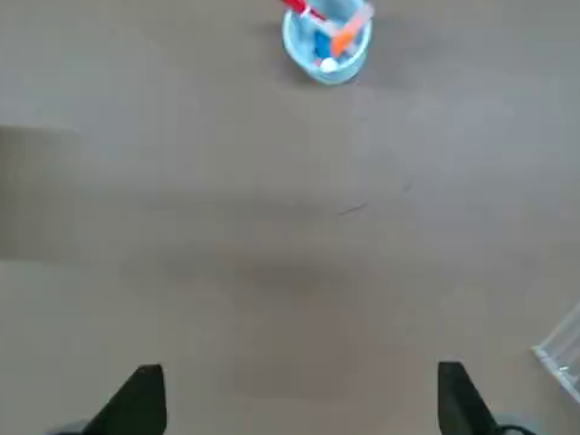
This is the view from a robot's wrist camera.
Does the pen cup located at (326, 32) lie closer than 0.9 m to the tips of the claw? (yes/no)
yes
